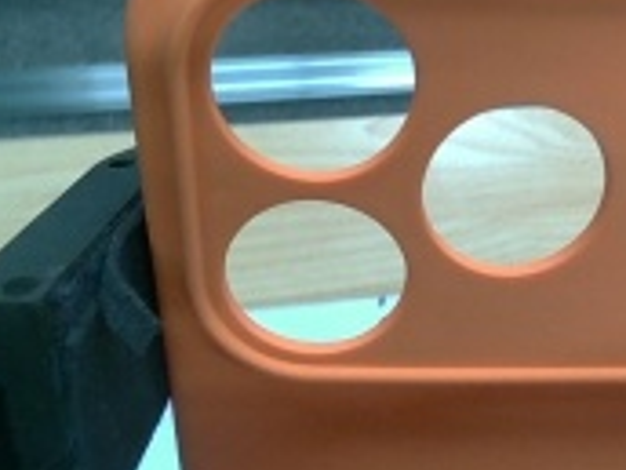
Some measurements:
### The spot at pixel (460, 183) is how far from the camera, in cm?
around 34.0 centimetres

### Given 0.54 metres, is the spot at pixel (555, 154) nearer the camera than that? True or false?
true

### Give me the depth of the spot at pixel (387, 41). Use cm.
around 131.8 centimetres

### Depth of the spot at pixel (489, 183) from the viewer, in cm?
around 34.0 centimetres

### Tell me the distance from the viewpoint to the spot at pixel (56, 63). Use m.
around 1.273 metres

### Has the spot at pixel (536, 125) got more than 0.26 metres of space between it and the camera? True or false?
true

